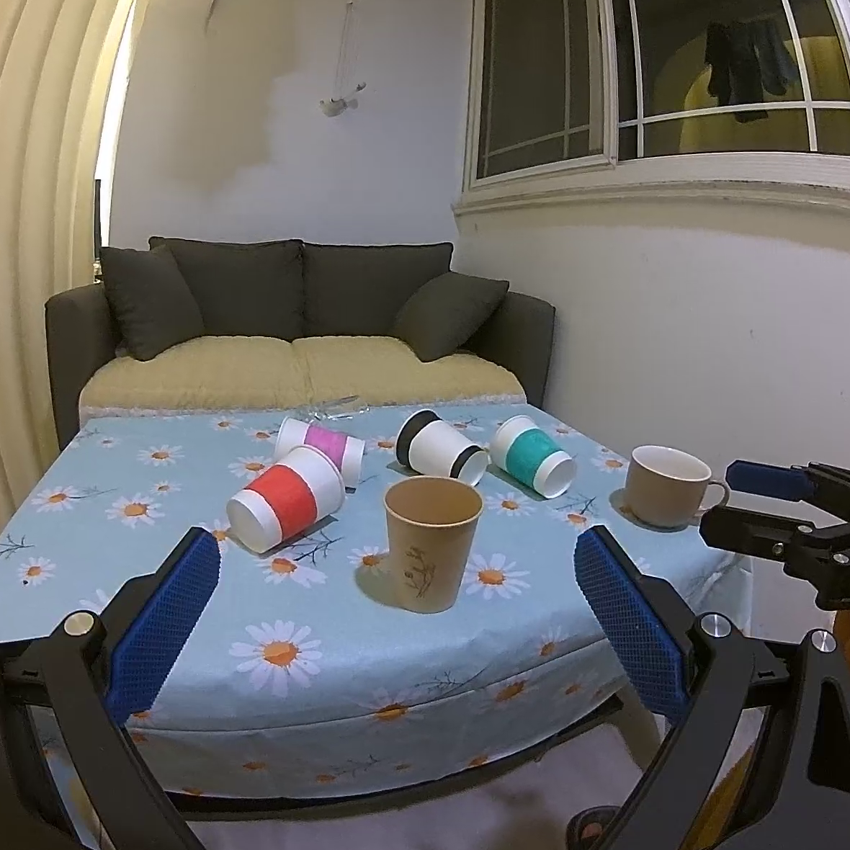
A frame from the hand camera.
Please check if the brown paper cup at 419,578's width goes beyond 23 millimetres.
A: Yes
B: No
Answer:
A
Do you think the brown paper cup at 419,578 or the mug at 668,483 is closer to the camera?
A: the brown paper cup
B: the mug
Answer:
A
